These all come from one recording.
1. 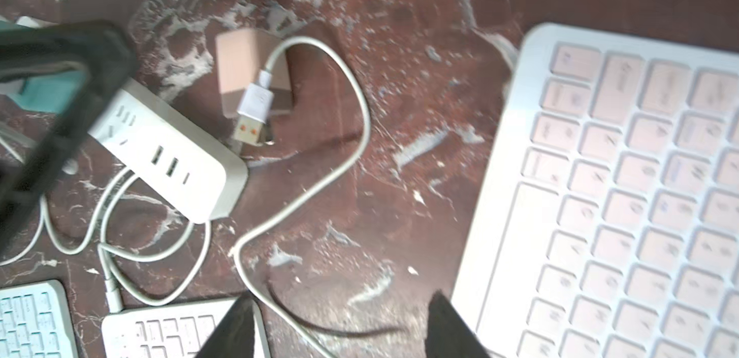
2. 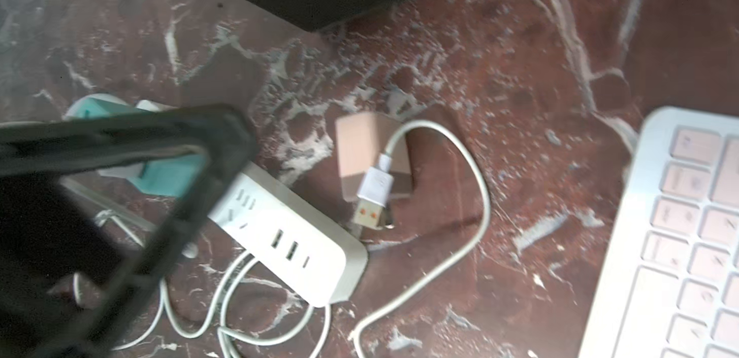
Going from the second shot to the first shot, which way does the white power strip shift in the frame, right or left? Left
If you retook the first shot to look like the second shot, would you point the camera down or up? Up
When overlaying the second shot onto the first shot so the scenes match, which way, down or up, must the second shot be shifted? Up
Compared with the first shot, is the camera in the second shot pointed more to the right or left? Left
